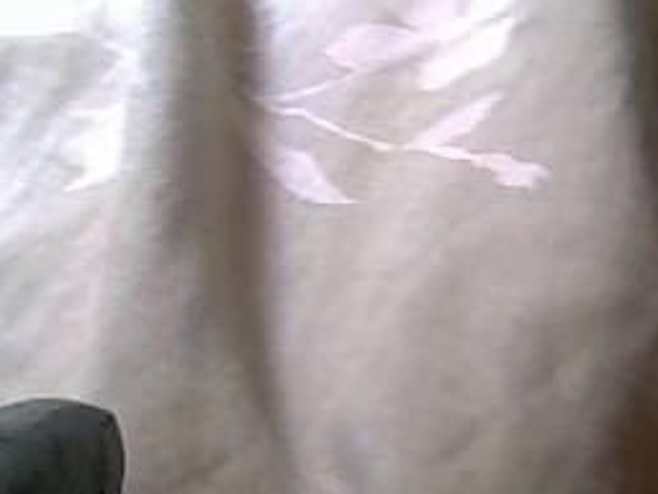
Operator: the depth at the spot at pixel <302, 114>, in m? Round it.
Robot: around 0.18 meters
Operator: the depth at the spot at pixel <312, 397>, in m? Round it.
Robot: around 0.14 meters
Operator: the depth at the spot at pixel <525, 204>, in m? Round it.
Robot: around 0.15 meters
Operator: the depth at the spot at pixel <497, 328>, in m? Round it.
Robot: around 0.13 meters
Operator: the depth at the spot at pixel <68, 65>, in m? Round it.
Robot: around 0.21 meters
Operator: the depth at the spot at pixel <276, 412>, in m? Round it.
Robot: around 0.14 meters
